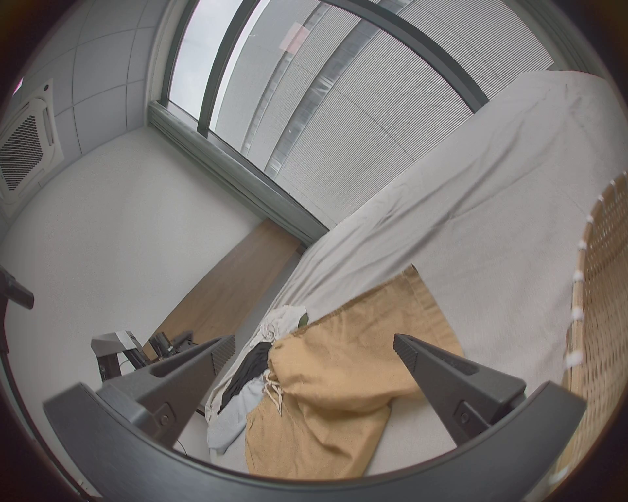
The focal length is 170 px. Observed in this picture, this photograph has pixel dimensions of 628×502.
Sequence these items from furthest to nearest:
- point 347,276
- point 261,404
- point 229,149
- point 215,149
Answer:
point 229,149 → point 215,149 → point 347,276 → point 261,404

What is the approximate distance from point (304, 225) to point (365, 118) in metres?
0.913

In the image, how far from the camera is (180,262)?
3.286 ft

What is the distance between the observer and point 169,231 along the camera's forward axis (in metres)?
1.036

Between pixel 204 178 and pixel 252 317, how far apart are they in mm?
1371

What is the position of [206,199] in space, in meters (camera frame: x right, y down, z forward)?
(-0.955, -0.472, 1.336)

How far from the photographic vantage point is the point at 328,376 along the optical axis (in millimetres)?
252

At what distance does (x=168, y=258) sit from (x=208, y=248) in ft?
1.005

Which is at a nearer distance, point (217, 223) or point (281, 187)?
point (217, 223)

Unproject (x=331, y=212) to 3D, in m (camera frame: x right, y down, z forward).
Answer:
(0.154, -0.318, 1.355)

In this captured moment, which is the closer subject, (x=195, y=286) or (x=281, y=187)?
(x=195, y=286)

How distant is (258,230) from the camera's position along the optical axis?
1406mm

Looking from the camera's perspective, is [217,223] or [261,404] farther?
[217,223]

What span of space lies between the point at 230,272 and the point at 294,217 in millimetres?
662

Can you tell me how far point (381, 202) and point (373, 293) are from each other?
1.866ft

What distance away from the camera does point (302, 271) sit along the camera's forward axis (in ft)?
3.606

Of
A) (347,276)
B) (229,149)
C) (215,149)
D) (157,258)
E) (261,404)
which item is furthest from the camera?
(229,149)

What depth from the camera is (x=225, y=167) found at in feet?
4.134

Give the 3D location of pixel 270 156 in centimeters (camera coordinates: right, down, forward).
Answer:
(-34.9, -79.7, 127.3)

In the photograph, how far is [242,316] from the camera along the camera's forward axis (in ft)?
3.339

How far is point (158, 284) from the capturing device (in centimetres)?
85.5

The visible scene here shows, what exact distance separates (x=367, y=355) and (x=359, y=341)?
41 mm

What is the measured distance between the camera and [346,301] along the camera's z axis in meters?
0.431
